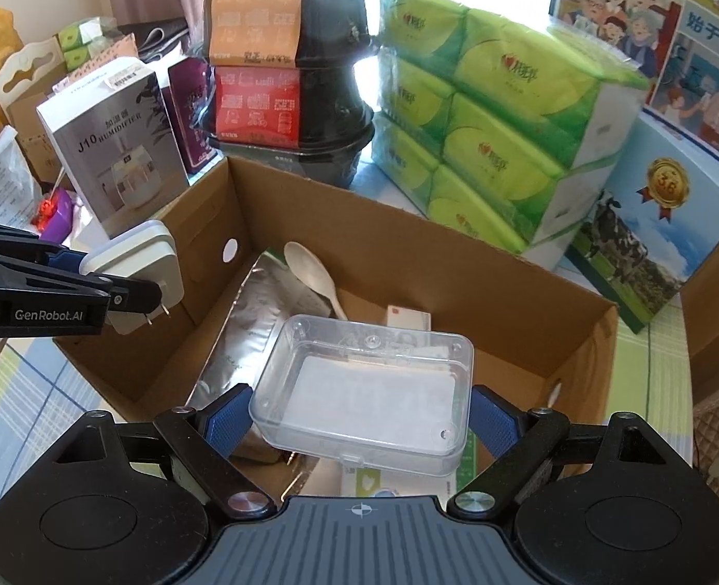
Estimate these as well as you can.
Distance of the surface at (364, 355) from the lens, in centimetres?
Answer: 14
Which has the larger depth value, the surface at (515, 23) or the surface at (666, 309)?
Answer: surface at (666, 309)
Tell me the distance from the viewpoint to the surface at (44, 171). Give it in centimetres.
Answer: 82
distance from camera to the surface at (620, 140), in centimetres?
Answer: 24
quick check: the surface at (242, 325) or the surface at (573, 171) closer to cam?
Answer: surface at (573, 171)
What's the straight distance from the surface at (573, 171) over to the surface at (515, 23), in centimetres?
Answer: 12
